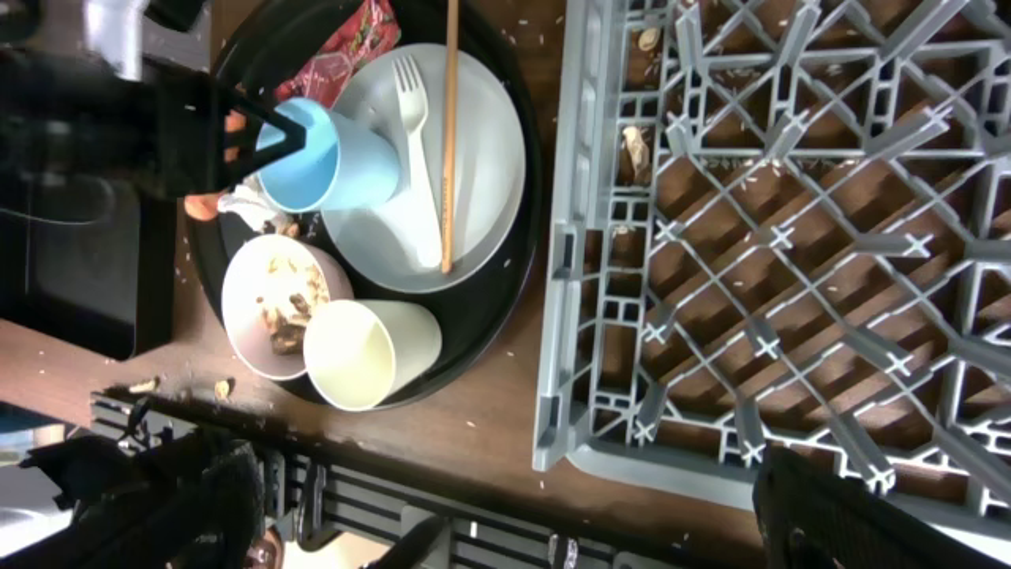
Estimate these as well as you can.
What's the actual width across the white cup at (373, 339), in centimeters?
about 9.9 centimeters
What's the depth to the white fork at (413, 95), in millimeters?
about 407 millimeters
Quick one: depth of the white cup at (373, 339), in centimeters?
about 36.9 centimeters
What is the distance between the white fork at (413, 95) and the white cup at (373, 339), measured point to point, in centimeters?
about 19.4 centimeters
